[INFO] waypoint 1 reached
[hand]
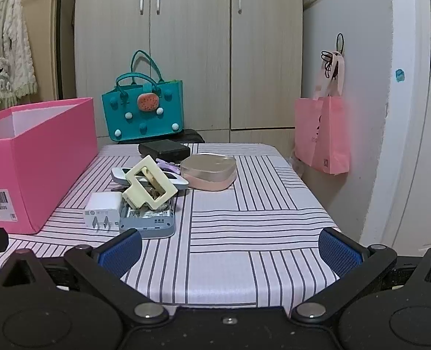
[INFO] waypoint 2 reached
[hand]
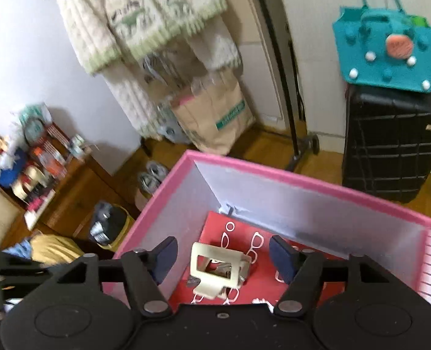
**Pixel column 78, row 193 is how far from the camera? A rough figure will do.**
around 91 cm

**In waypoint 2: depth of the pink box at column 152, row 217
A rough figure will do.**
around 19 cm

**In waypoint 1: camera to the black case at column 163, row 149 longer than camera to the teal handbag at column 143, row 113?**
no

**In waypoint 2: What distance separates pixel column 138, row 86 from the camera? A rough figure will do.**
around 78 cm

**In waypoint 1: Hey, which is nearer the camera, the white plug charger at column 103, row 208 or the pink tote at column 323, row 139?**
the white plug charger

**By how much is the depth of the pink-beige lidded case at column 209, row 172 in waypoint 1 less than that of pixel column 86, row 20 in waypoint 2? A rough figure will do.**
12 cm

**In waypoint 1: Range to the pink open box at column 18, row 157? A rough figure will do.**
around 22 cm

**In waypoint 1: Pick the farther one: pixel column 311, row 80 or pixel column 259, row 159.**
pixel column 311, row 80

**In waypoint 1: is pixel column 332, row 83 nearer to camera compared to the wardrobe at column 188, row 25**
yes

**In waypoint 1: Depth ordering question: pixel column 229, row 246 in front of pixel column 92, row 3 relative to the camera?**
yes

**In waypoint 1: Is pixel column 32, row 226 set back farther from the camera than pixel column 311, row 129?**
no

